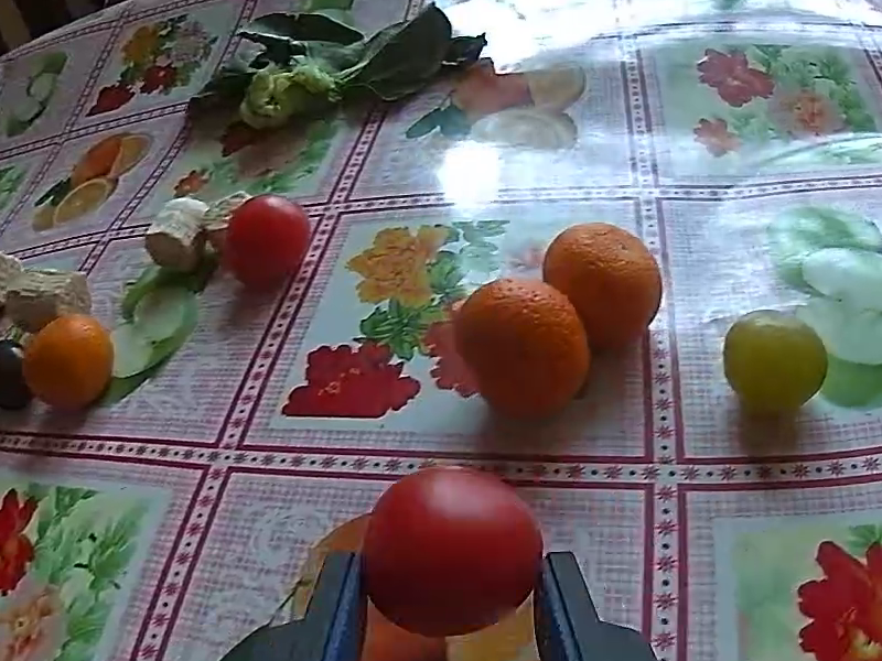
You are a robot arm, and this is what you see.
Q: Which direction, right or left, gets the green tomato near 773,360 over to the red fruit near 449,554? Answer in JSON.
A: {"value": "left"}
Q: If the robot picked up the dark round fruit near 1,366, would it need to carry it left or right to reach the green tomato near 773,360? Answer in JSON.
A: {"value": "right"}
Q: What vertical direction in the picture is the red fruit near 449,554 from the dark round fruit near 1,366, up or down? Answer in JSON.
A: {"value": "down"}
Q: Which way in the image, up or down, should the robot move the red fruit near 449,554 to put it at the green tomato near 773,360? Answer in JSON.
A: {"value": "up"}
